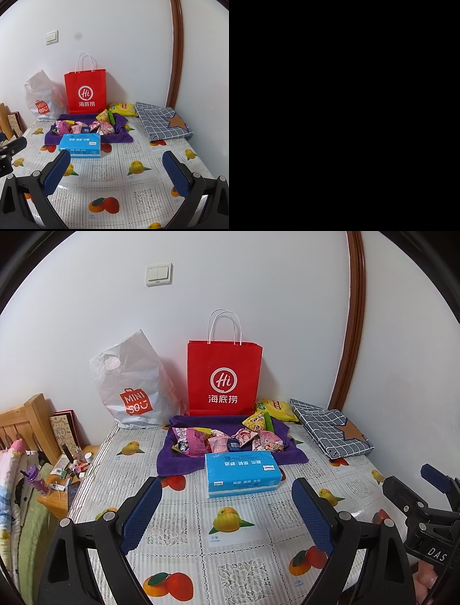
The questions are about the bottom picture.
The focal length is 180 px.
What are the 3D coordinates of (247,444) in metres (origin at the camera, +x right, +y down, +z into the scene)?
(0.058, 0.040, 0.511)

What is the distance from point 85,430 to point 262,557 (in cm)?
88.4

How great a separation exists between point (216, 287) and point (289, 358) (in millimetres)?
391

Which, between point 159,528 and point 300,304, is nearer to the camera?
point 159,528

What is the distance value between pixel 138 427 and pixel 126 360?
0.802 feet

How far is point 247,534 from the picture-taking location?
0.916 feet

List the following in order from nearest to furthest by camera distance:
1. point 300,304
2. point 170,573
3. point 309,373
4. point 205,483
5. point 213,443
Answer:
1. point 170,573
2. point 205,483
3. point 213,443
4. point 300,304
5. point 309,373

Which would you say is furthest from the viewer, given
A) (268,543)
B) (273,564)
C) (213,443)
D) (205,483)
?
(213,443)

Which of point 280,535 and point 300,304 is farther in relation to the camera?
point 300,304

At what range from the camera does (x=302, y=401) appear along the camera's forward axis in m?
0.76

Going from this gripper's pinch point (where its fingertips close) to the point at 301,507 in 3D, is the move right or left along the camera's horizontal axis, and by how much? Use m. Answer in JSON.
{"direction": "right", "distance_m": 0.045}

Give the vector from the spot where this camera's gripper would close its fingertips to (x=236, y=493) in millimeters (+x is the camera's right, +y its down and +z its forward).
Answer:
(20, 98, 228)

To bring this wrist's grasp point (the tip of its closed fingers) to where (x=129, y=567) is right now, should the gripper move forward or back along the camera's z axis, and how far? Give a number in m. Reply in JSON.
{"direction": "back", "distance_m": 0.087}

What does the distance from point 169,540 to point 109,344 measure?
2.128 feet

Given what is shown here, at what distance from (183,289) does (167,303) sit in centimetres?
7.4

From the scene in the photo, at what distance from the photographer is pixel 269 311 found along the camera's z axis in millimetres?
517

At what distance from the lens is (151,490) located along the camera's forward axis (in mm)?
93

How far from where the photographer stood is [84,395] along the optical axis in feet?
1.87

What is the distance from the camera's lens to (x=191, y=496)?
1.161 feet

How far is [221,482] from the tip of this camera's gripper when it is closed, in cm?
20.8

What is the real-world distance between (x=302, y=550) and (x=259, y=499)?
14.6 centimetres

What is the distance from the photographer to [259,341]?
583 mm

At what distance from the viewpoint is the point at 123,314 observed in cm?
43.6

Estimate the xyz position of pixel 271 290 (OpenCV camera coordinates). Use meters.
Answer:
(0.157, -0.501, 0.465)

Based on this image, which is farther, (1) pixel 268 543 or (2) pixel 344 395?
(2) pixel 344 395

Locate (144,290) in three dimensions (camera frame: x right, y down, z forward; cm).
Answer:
(-27.6, -47.4, 40.2)

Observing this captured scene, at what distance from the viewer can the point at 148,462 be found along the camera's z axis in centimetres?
42.6
